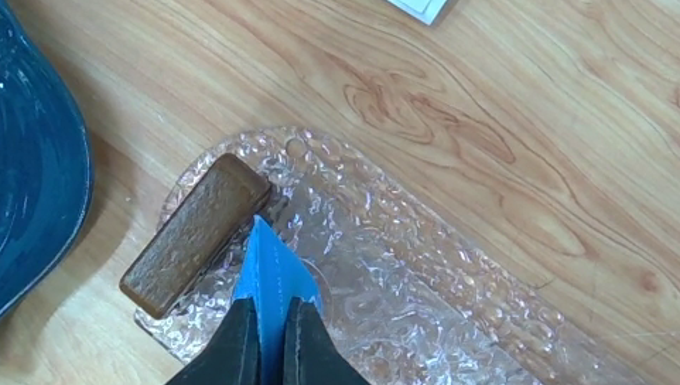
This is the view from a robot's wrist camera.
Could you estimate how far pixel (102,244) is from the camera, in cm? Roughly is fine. 27 cm
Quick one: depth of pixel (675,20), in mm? 293 mm
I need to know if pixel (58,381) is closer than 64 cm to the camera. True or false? true
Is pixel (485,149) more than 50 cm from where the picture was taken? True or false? false
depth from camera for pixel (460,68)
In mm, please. 287 mm
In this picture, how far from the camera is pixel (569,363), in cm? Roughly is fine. 28 cm
